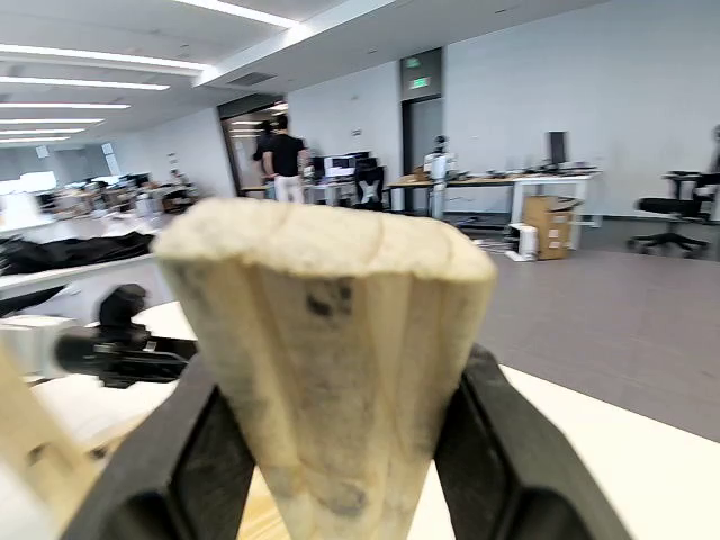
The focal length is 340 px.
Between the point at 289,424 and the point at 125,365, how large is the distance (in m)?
0.351

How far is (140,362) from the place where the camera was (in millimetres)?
341

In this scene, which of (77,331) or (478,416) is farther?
(77,331)

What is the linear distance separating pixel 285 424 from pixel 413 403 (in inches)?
0.99

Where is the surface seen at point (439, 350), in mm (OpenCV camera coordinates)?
(14, 9, 59)

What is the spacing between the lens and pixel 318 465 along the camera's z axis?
73 millimetres

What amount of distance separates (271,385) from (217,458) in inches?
0.68

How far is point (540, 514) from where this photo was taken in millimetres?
51

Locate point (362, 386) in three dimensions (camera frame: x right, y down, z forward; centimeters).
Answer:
(0.1, 1.6, 6.1)

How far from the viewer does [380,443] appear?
69mm

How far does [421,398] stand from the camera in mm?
64

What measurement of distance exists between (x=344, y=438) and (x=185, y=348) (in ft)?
1.143

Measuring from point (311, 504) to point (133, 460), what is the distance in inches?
1.71

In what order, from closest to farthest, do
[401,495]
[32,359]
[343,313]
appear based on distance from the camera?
1. [343,313]
2. [401,495]
3. [32,359]

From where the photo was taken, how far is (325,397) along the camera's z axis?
0.204 feet

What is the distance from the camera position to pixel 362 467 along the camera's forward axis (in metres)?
0.073

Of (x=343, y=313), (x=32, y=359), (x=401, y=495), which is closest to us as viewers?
(x=343, y=313)

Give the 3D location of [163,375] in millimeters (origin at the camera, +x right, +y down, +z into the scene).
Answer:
(-193, 78, 344)

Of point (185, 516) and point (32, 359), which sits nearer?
point (185, 516)

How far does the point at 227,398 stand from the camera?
0.064m

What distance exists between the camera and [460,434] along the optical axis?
0.219 ft

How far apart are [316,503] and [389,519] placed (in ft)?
0.066
